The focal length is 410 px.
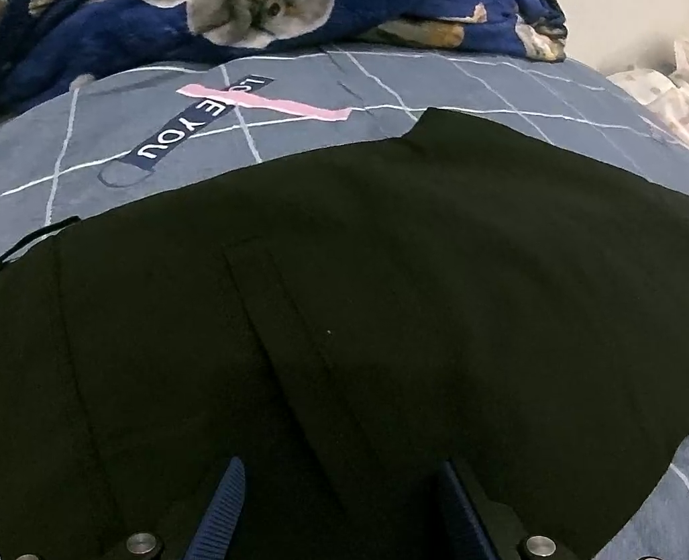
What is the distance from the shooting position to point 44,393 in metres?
0.104

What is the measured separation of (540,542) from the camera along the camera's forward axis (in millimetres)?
64

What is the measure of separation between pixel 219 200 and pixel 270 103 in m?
0.147

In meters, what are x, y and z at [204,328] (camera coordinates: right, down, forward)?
(-0.047, 0.015, 0.132)

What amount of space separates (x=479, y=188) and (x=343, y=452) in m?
0.154

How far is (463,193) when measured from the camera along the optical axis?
201 mm

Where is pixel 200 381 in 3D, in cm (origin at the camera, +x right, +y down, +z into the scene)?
(-4.5, 3.1, 12.1)

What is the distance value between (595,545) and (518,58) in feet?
1.897

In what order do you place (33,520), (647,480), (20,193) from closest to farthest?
(33,520)
(647,480)
(20,193)

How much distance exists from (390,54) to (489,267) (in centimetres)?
31.9

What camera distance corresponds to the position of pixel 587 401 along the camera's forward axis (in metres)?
0.136

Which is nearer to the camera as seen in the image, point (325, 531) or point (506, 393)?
point (325, 531)

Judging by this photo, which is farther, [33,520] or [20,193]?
[20,193]

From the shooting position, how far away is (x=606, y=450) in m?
0.124

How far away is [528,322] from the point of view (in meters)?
0.154

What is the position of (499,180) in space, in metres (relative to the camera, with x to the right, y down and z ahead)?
(0.086, -0.059, 0.219)

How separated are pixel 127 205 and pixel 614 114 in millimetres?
585

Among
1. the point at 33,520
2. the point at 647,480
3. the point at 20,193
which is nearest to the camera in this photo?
the point at 33,520

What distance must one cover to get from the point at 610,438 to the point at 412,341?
8.9 cm

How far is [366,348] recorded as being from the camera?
5.41 inches

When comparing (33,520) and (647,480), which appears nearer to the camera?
(33,520)

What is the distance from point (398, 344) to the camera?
0.459ft

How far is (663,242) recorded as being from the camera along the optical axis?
22.1cm
